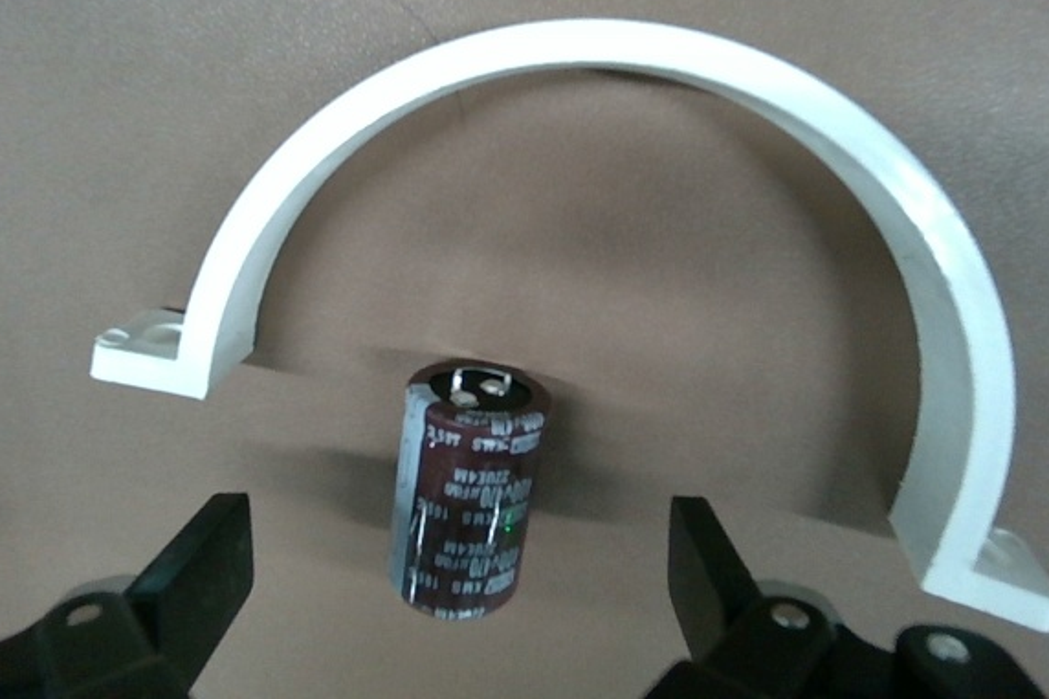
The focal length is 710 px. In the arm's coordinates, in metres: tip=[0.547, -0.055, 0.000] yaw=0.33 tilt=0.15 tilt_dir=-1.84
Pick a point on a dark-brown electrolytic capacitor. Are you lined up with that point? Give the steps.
Dark-brown electrolytic capacitor: pixel (466, 488)
Going straight down, the gripper lands at: (460, 535)
Offset right in the picture ~ 0.005 m
Offset up in the picture ~ 0.024 m
Picture right, in the arm's axes = (cos(yaw), sin(yaw)) = (cos(0.33), sin(0.33)) = (0.946, 0.324)
Picture up, in the arm's axes = (-sin(yaw), cos(yaw)) = (-0.324, 0.946)
Move = offset right * picture right + offset up * picture up = 0.005 * (0.946, 0.324) + 0.024 * (-0.324, 0.946) = (-0.003, 0.024) m
Goal = tip + move = (0.547, -0.055) + (-0.003, 0.024) = (0.544, -0.031) m
Length of the move = sqrt((-0.003)**2 + 0.024**2) = 0.024 m
Lined up (within 0.02 m)? 0.024 >= 0.02, so no
